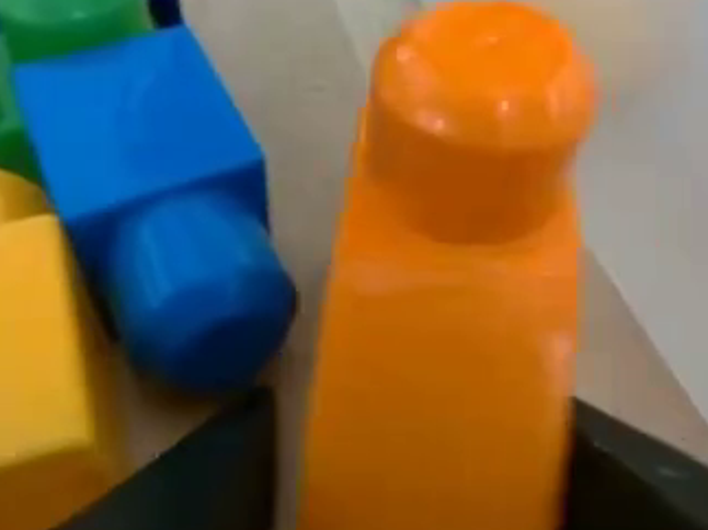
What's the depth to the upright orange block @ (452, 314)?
8.7 centimetres
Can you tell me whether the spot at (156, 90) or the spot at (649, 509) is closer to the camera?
The spot at (649, 509)
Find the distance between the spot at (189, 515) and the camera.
6.4 centimetres
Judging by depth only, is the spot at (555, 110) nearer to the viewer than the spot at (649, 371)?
Yes
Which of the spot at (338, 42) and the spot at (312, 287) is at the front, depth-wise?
The spot at (312, 287)
